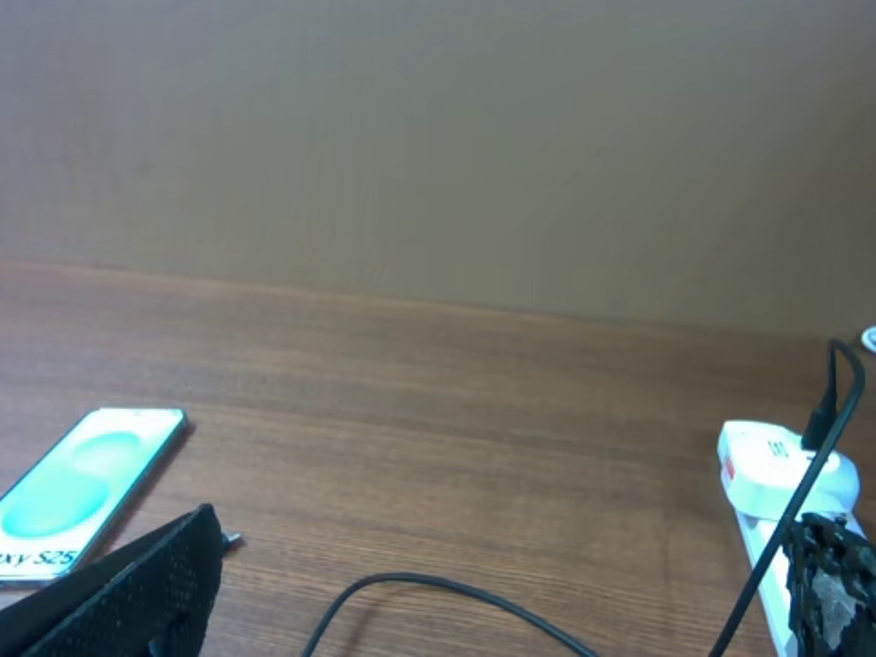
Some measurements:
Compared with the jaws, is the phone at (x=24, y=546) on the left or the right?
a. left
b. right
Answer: a
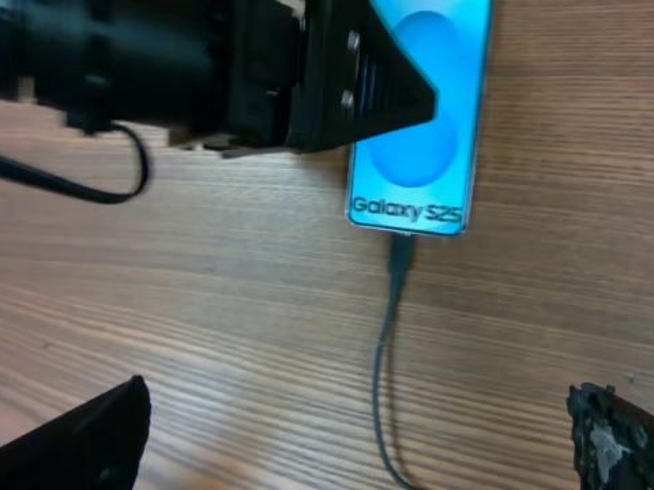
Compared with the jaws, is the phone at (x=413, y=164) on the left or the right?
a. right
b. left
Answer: a
